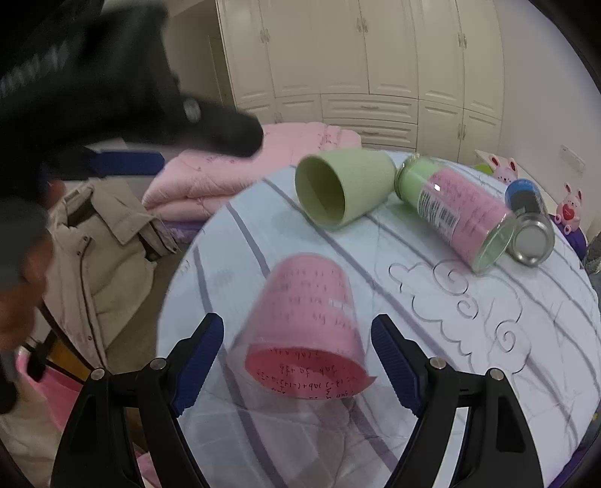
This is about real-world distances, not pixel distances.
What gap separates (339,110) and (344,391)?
1.98 metres

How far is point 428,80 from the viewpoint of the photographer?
45.48 inches

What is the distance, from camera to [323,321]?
0.10 m

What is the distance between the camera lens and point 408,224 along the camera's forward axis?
22.9 cm

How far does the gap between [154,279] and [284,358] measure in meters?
0.70

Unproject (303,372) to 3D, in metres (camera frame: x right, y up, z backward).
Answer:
(0.004, -0.071, -0.131)

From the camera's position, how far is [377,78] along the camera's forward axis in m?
1.30

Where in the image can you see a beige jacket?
(94,255)

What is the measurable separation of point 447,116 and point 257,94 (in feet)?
5.29

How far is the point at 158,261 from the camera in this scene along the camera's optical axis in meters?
0.72

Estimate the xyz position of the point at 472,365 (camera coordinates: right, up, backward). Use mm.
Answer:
(120, -73, -111)

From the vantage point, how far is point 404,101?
1.36m

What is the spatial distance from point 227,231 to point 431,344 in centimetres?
23.0

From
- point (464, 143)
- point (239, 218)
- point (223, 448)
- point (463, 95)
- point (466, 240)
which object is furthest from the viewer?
point (464, 143)

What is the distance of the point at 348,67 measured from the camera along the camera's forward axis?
1.30 metres

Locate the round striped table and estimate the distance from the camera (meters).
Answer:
(470, 360), 0.114 meters

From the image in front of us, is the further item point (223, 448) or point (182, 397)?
point (223, 448)

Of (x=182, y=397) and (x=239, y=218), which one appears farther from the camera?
(x=239, y=218)

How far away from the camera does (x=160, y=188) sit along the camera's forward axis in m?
0.86
